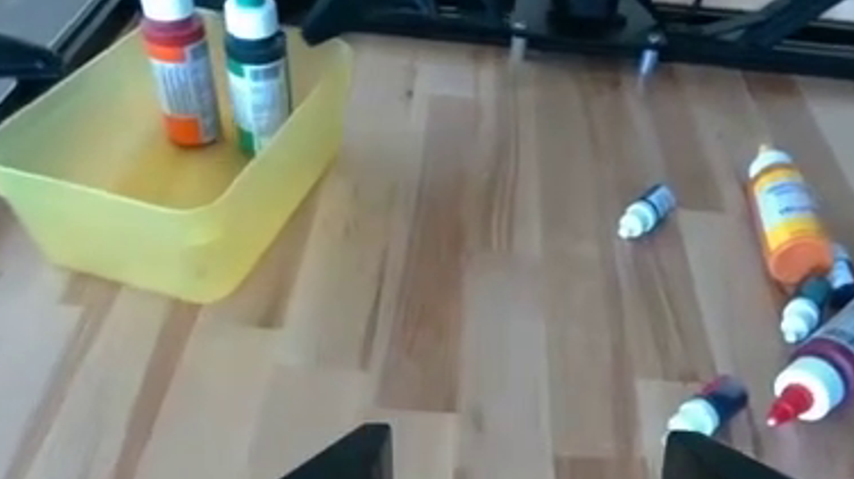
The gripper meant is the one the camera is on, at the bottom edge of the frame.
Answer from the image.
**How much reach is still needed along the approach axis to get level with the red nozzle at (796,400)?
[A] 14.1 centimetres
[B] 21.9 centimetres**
[B] 21.9 centimetres

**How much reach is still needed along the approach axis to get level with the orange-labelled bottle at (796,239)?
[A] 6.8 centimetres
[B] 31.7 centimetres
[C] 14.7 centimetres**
[B] 31.7 centimetres

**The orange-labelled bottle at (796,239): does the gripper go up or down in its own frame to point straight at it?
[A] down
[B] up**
[A] down

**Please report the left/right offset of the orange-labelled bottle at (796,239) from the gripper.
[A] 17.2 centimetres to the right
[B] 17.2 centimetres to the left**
[A] 17.2 centimetres to the right

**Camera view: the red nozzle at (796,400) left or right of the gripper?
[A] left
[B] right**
[B] right

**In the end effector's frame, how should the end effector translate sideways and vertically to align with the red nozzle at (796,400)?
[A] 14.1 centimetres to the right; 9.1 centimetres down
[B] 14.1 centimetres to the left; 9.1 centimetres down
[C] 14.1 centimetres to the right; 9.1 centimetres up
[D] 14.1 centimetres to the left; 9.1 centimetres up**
[A] 14.1 centimetres to the right; 9.1 centimetres down

